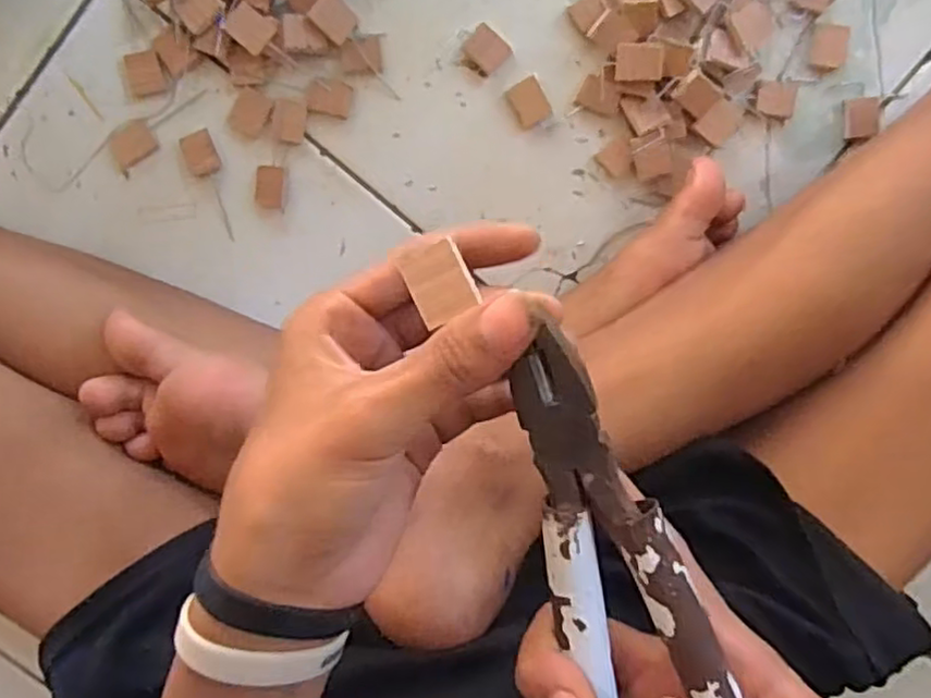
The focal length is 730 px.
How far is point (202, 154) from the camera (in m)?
0.43
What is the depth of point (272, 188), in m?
0.43
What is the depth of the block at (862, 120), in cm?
43.4
